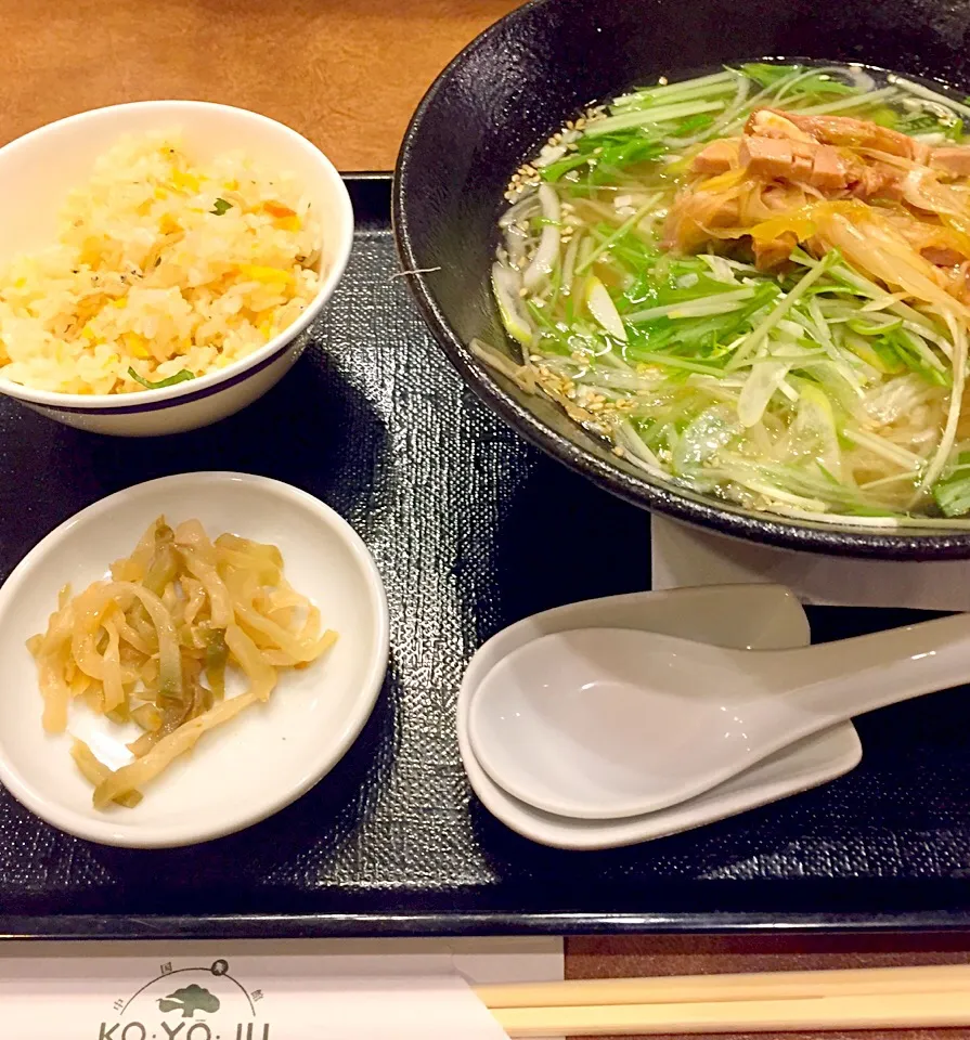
camera to the small white dish at (x=675, y=620) distance pls 363 mm
Estimate how far the chopped green onion at (x=163, y=381) lies from the shredded vegetable topping at (x=172, y=647) in the physical scene. 85 mm
Give me the depth of the chopped green onion at (x=163, y=381). 387 mm
Compute the norm of the vector from the small white dish at (x=675, y=620) to pixel (x=850, y=454). 67 mm
Work out whether pixel (x=202, y=168) or pixel (x=674, y=356) is the more distant one. Pixel (x=202, y=168)
